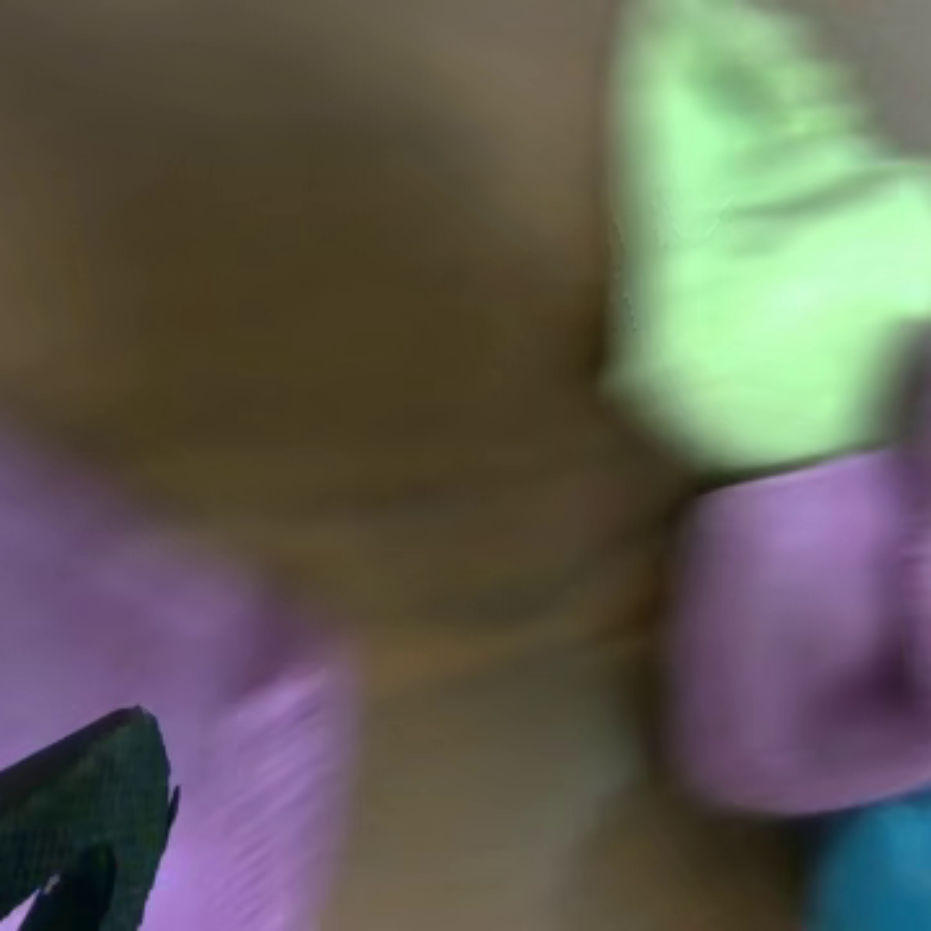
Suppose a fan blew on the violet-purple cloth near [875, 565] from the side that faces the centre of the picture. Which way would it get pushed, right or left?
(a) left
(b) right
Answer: (b) right
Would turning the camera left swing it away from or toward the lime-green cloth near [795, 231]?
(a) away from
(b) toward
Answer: (a) away from
